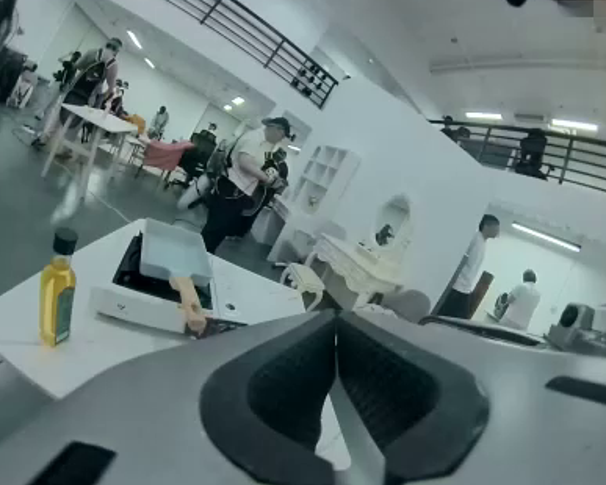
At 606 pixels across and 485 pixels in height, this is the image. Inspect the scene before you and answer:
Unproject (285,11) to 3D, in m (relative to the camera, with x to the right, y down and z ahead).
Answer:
(-0.508, -4.799, 3.565)

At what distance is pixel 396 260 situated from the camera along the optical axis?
2256 mm

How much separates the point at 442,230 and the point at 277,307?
6.101 feet

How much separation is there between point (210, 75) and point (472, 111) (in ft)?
23.996

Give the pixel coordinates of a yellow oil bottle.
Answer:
(57, 288)

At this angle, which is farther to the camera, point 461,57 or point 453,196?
point 461,57

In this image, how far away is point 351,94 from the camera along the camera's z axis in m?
3.935

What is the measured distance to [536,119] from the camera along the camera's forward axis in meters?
3.897

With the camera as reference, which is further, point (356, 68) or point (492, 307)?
point (356, 68)

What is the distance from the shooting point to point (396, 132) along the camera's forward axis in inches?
107.53

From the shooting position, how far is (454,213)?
1.946 m

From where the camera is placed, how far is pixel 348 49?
15.287ft

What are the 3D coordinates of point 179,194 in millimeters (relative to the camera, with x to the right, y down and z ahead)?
(-2083, -740, 3722)

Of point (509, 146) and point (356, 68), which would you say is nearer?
point (509, 146)

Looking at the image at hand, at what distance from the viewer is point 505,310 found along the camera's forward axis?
2810 millimetres

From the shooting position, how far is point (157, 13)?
2620 mm

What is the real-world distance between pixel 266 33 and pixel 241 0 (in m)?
0.846

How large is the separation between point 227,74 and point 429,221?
14.555 ft

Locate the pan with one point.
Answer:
(173,257)
